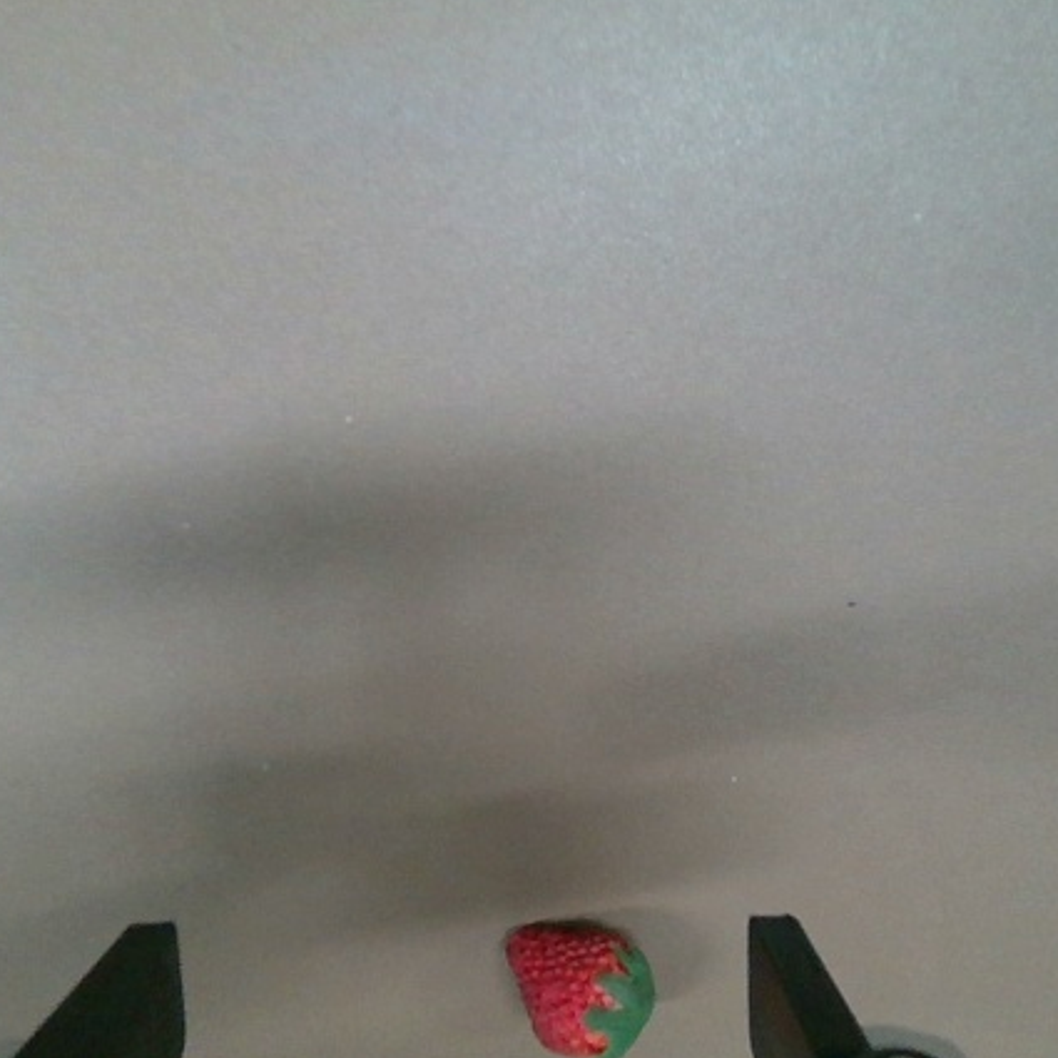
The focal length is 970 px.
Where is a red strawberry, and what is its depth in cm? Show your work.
Location: (583, 974)
Edge pixels: (526, 1009), (645, 966)
Size in the image = √((645 - 526)² + (1009 - 966)²) = 127 px
Actual size ≈ 3.1 cm
Distance = focal length · actual size / size in the image = 970 · 3.1 / 127 = 23.7 cm
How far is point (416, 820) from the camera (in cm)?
24.3
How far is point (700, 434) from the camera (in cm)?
21.5
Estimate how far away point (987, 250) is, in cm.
20.4
